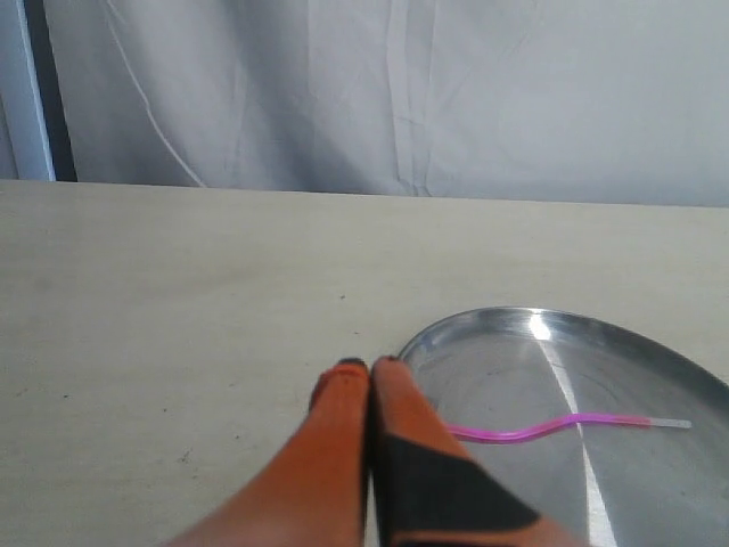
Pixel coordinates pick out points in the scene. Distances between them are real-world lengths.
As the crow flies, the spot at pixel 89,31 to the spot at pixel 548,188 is 25 in.
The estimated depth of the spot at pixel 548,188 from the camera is 31 in.
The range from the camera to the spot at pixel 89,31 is 26 in.
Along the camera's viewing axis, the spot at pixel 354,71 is 28 in out.
